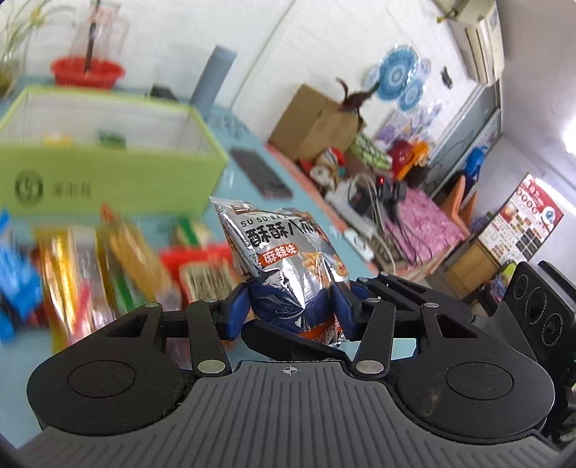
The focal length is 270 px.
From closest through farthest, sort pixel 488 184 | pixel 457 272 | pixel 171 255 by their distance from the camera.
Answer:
pixel 171 255
pixel 457 272
pixel 488 184

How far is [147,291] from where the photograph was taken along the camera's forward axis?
7.07 inches

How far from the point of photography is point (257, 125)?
0.909 m

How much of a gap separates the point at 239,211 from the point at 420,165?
192.6 centimetres

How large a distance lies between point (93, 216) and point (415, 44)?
137.0cm

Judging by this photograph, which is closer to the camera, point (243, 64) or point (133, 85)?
point (133, 85)

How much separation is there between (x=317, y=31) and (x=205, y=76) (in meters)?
0.445

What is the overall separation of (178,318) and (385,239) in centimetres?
81.9

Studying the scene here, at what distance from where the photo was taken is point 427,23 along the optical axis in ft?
2.900

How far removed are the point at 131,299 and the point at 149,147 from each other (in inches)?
11.32

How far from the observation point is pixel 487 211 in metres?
2.823

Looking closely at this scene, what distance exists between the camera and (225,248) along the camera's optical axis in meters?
0.291

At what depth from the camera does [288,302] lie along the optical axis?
13.2 cm

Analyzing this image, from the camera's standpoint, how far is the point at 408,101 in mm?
1286

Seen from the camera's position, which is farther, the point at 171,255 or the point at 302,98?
the point at 302,98

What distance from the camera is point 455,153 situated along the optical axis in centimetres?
233.1

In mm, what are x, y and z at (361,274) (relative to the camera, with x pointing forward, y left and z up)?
(453, -117, -86)

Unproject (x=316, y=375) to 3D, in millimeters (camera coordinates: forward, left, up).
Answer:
(55, -5, -35)

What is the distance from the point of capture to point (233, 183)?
45.4 centimetres

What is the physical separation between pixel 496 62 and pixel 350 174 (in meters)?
1.390

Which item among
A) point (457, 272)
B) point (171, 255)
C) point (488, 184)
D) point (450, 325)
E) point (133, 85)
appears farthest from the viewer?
point (488, 184)

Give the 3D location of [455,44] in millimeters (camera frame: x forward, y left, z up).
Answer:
(1087, -946, 1058)

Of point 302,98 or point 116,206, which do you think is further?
point 302,98
